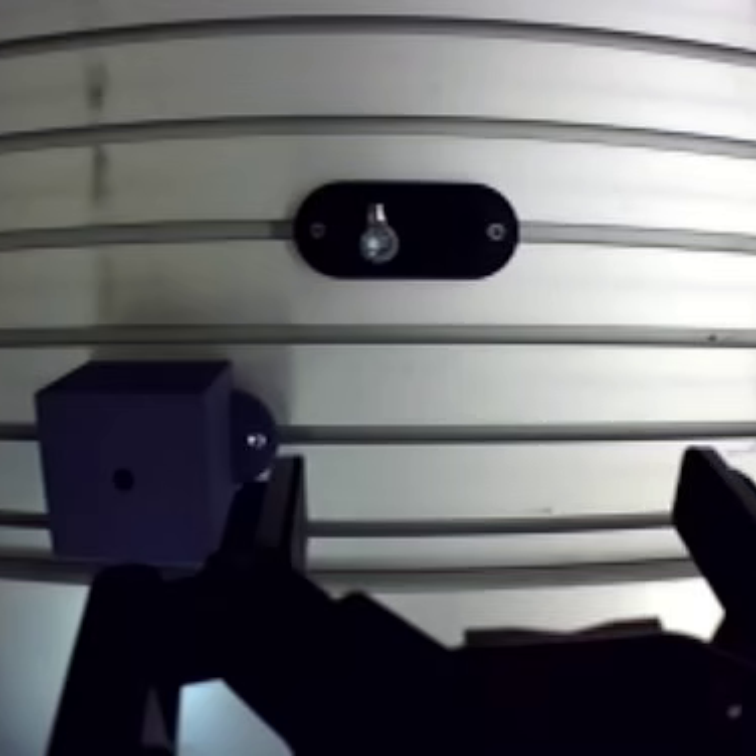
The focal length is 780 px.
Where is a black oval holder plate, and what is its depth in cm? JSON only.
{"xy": [451, 220], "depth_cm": 35.1}
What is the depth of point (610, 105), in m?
0.35
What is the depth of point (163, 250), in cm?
36.1
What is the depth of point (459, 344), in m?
0.37
